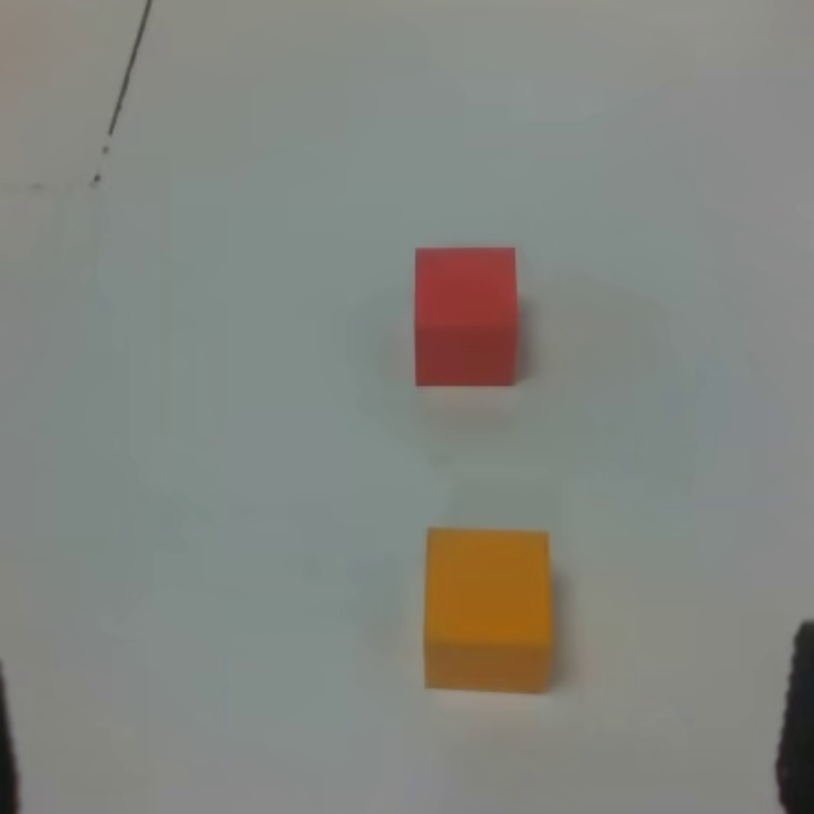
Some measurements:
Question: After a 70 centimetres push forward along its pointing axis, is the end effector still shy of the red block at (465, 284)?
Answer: nope

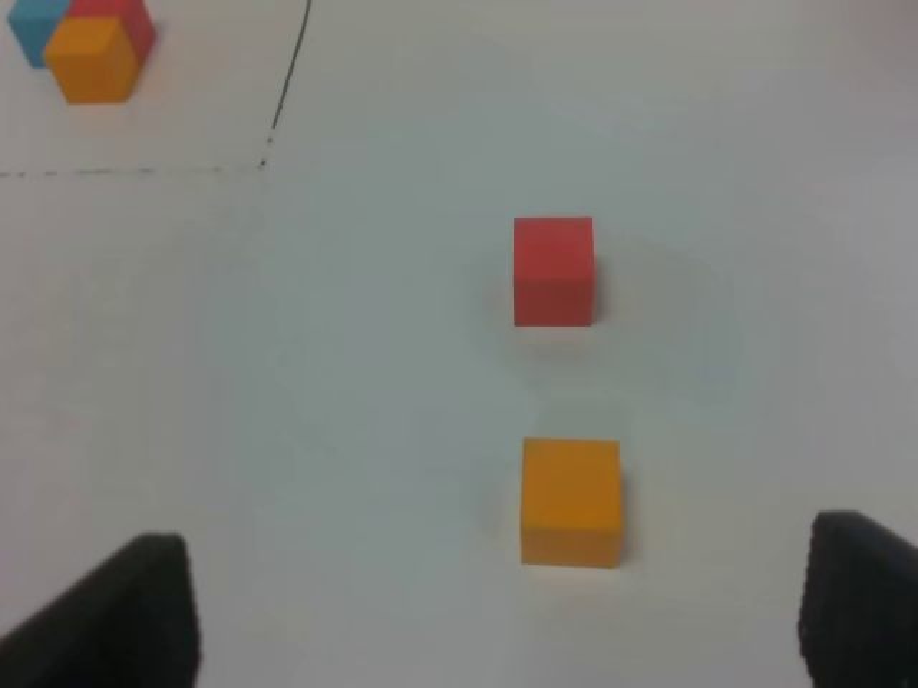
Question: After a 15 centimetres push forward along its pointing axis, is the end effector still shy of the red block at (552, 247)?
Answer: yep

